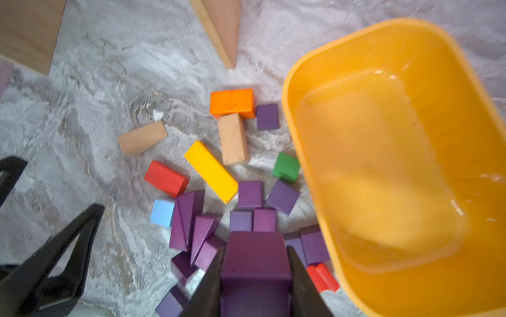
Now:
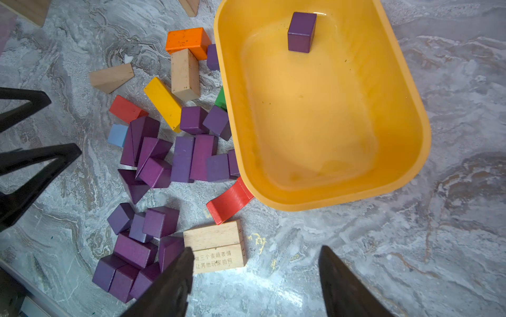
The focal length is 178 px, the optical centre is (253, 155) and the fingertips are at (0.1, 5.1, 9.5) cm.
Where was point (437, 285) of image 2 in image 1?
out of view
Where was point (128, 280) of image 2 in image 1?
out of view
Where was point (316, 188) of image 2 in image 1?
[404, 271]
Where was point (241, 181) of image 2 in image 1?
[320, 270]
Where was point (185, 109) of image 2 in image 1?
[243, 184]
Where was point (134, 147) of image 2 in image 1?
[184, 227]
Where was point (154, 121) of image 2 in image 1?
[200, 192]
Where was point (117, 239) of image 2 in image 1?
out of view
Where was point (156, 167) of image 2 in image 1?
[211, 250]
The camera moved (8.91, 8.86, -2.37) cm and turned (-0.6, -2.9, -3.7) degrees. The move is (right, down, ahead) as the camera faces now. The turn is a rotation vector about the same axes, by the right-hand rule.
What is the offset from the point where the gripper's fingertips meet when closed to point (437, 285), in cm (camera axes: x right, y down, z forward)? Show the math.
Same point in image 1: out of view, so can't triangulate
Estimated depth ~ 17.8 cm
Right of the camera ~ 18.5 cm
Down from the camera ~ 12.2 cm
From the fingertips = (right, down, depth) - fingertips = (18.5, 12.2, 17.8) - (0.1, 5.1, 9.5) = (18.4, 7.1, 8.3) cm
Between the fingers? no
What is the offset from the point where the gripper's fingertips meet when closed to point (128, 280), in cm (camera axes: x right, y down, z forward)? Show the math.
Same point in image 1: out of view, so can't triangulate
Estimated depth ~ 22.5 cm
Right of the camera ~ -15.8 cm
Down from the camera ~ 14.8 cm
From the fingertips = (right, down, depth) - fingertips = (-15.8, 14.8, 22.5) - (0.1, 5.1, 9.5) = (-15.9, 9.7, 13.0) cm
Between the fingers? no
